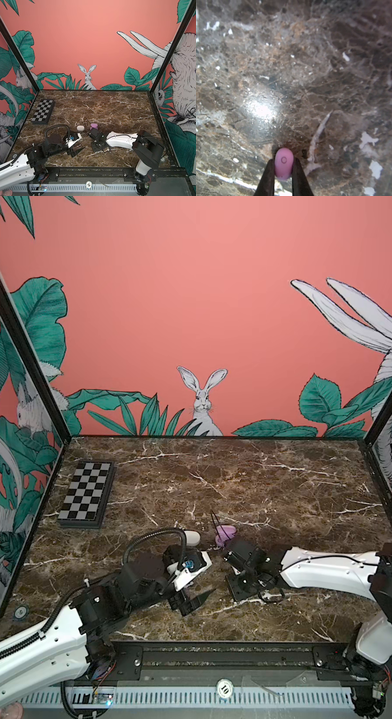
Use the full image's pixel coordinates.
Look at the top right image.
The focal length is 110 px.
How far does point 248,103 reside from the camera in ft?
0.29

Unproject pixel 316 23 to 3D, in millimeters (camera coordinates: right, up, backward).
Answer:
(14, 45, -75)

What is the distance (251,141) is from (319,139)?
0.06 m

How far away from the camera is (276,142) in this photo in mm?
94

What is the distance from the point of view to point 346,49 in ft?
0.25

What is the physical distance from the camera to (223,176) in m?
0.11

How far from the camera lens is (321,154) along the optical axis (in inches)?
3.64

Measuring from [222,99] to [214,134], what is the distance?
0.04m

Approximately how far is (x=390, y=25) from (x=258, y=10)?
83 millimetres

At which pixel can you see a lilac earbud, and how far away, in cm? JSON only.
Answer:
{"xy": [283, 168], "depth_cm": 8.6}

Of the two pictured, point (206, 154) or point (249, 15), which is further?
point (206, 154)

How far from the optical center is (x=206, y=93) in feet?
0.30

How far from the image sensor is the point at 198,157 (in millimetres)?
106

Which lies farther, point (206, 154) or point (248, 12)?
point (206, 154)

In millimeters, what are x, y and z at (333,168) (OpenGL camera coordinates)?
(32, -55, -94)

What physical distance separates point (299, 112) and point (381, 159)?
6.9cm

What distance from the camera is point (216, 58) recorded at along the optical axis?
0.277ft
